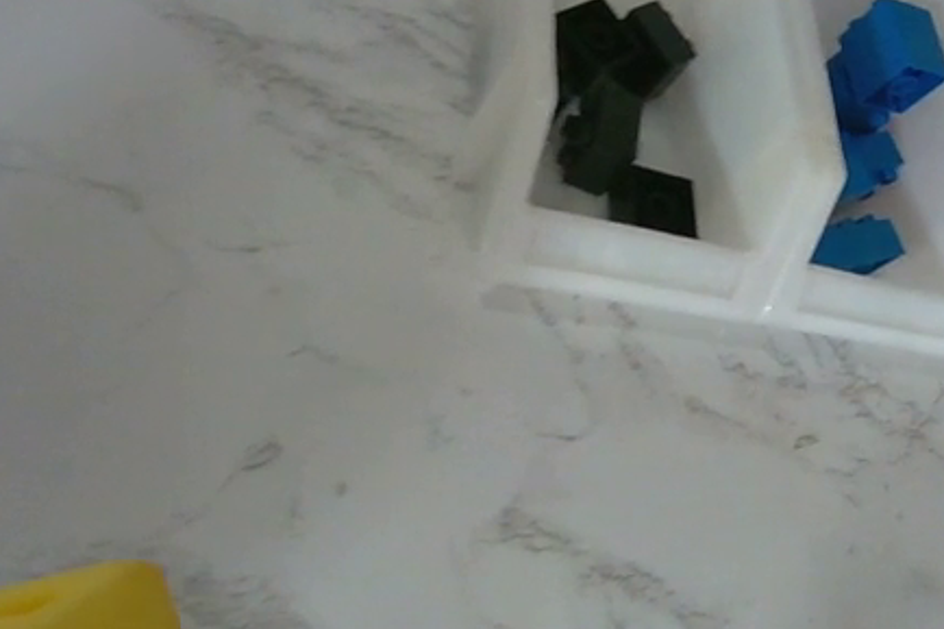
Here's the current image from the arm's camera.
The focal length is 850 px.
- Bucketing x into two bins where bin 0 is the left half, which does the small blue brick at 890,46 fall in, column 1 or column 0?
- column 1
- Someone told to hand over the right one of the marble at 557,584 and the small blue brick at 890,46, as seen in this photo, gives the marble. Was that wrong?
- yes
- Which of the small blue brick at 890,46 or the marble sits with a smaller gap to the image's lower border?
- the marble
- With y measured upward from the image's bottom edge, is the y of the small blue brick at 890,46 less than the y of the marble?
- no
